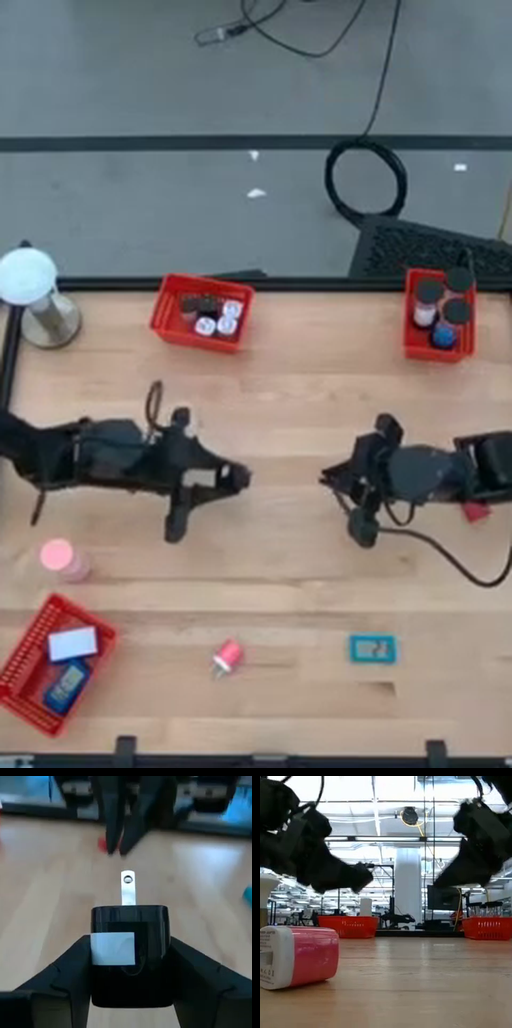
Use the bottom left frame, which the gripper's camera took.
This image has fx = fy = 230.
In three-dimensional space, how far apart are the surface at (213, 921) and the white label @ (129, 951)? Use centimeters. Answer: about 24.0 centimeters
What's the camera's distance to the surface at (127, 847)? Use centimeters. Answer: about 20.9 centimeters
Estimate depth: the white label @ (129, 951). Use centimeters. Answer: about 8.4 centimeters
What distance is the surface at (48, 826) from the camera at? Use centimeters. Answer: about 49.1 centimeters
How far is the surface at (70, 793) to the surface at (48, 826)? Use centimeters. Answer: about 26.3 centimeters
How much is the distance from the surface at (127, 847) to the surface at (35, 865)? Use centimeters. Answer: about 20.3 centimeters
Work out how far the surface at (206, 795) is from the camera's viewpoint. Use centimeters. Answer: about 22.3 centimeters
